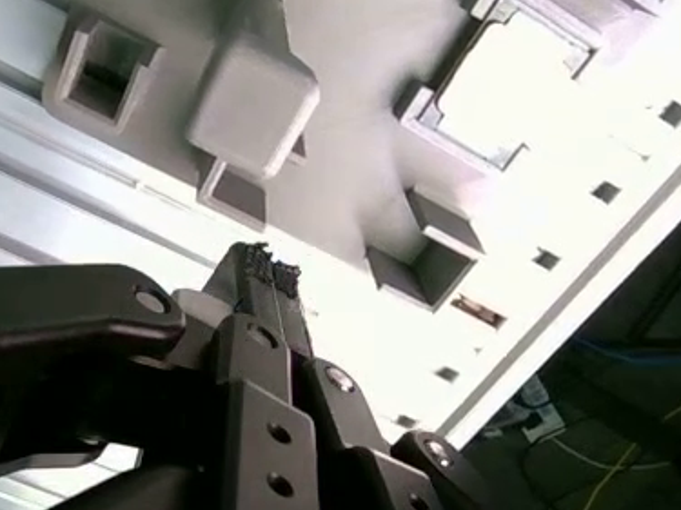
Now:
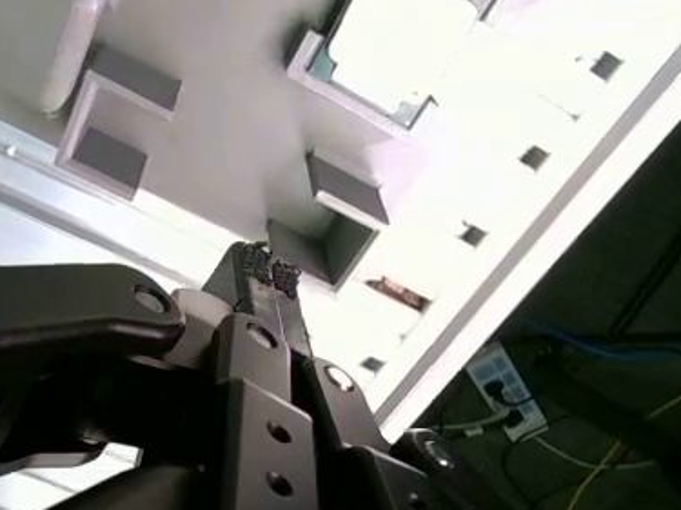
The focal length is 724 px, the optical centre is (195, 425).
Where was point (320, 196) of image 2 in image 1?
[427, 230]
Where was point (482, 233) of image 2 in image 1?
[555, 258]
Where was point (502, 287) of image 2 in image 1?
[570, 306]
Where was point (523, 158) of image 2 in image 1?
[595, 192]
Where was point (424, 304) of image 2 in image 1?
[498, 320]
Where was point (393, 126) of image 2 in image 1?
[489, 167]
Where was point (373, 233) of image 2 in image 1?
[471, 262]
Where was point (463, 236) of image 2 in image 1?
[538, 260]
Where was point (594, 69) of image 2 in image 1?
[663, 116]
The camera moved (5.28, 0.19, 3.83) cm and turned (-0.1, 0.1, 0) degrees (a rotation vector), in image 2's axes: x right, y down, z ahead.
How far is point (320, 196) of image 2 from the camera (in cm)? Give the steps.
Same point in image 1: (427, 230)
Lens distortion: small
With the camera's turn undone = (427, 230) rotated by (0.1, -0.1, 0) degrees = (426, 229)
Shift in x = 426 - 320 = 106 px
Pixels from centre = 426 - 195 = 231 px
Depth = (focal length × move right - pixels from centre × move ahead) / shift = (724 × 5.28 - 231 × 3.83) / 106 = (3822.72 - 884.73) / 106 = 2937.99 / 106 = 27.7 cm
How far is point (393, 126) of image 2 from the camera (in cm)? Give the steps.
Same point in image 1: (489, 167)
Lens distortion: small
With the camera's turn undone = (489, 167) rotated by (0.1, -0.1, 0) degrees = (488, 166)
Shift in x = 488 - 393 = 95 px
Pixels from centre = 488 - 195 = 293 px
Depth = (focal length × move right - pixels from centre × move ahead) / shift = (724 × 5.28 - 293 × 3.83) / 95 = (3822.72 - 1122.19) / 95 = 2700.53 / 95 = 28.4 cm
